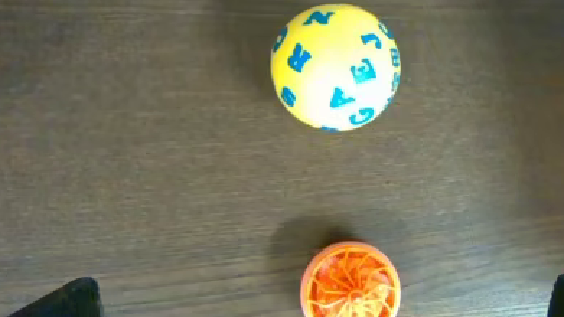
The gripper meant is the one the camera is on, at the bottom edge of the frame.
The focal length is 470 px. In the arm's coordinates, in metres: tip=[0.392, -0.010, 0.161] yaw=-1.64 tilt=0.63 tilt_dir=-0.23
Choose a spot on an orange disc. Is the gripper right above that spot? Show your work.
Orange disc: pixel (351, 284)
Going straight down, the gripper lands at: (294, 247)
Offset right in the picture ≈ 0.028 m
Offset up in the picture ≈ -0.016 m
Picture right, in the arm's axes = (cos(yaw), sin(yaw)) = (cos(-1.64), sin(-1.64)) = (-0.069, -0.998)
Picture up, in the arm's axes = (-sin(yaw), cos(yaw)) = (0.998, -0.069)
Move = offset right × picture right + offset up × picture up = 0.028 × (-0.069, -0.998) + (-0.016) × (0.998, -0.069) = (-0.018, -0.027) m
New position = tip + move = (0.392, -0.010) + (-0.018, -0.027) = (0.374, -0.037) m
Distance to move = √((-0.018)² + (-0.027)²) = 0.032 m
Lined up (within 0.02 m)? 0.032 ≥ 0.02, so no
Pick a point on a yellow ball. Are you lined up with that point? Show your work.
Yellow ball: pixel (335, 48)
Going straight down, the gripper lands at: (294, 247)
Offset right in the picture ≈ 0.014 m
Offset up in the picture ≈ 0.094 m
Picture right, in the arm's axes = (cos(yaw), sin(yaw)) = (cos(-1.64), sin(-1.64)) = (-0.069, -0.998)
Picture up, in the arm's axes = (-sin(yaw), cos(yaw)) = (0.998, -0.069)
Move = offset right × picture right + offset up × picture up = 0.014 × (-0.069, -0.998) + 0.094 × (0.998, -0.069) = (0.093, -0.020) m
New position = tip + move = (0.392, -0.010) + (0.093, -0.020) = (0.485, -0.030) m
Distance to move = √(0.093² + (-0.020)²) = 0.095 m
Lined up (within 0.02 m)? 0.095 ≥ 0.02, so no
